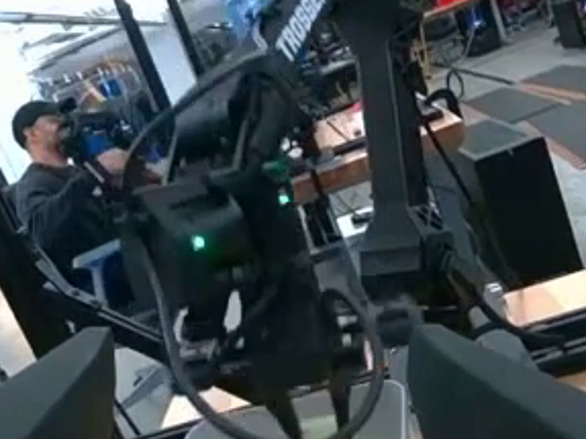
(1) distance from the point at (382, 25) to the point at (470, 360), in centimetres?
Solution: 54.1 cm
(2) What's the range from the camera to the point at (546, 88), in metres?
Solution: 5.399 m
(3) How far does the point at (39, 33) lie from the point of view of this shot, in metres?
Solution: 4.520 m
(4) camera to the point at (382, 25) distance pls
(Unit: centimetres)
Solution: 59.8 cm
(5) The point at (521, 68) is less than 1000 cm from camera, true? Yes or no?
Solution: yes
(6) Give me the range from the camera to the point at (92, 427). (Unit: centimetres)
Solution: 8.6 cm
